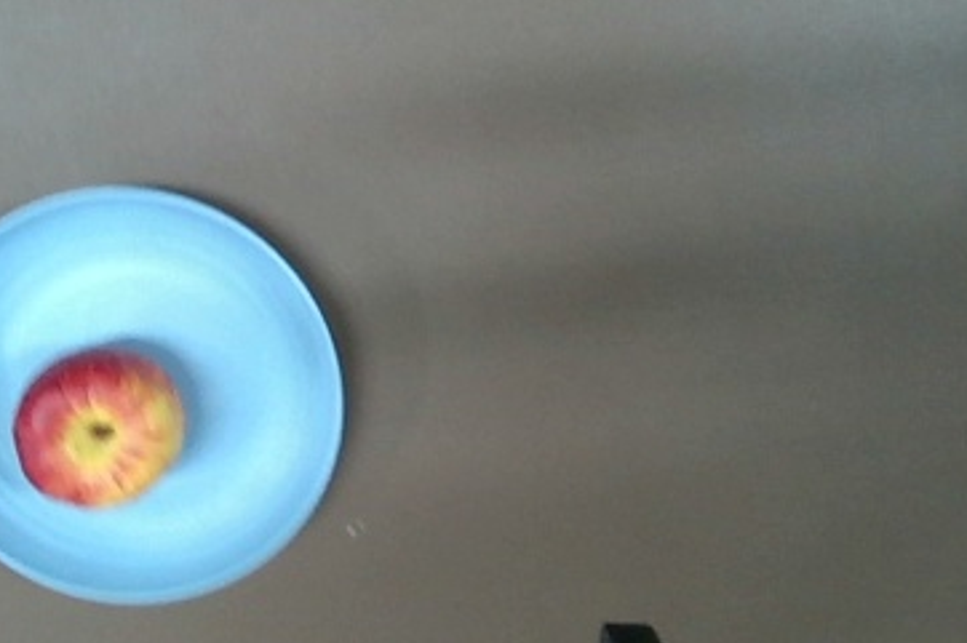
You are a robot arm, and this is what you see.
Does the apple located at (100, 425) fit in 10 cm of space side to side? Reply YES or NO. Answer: YES
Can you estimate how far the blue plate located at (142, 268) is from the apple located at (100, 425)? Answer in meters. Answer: 0.082
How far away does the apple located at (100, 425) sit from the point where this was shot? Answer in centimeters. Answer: 44.0
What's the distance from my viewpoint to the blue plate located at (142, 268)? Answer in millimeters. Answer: 484
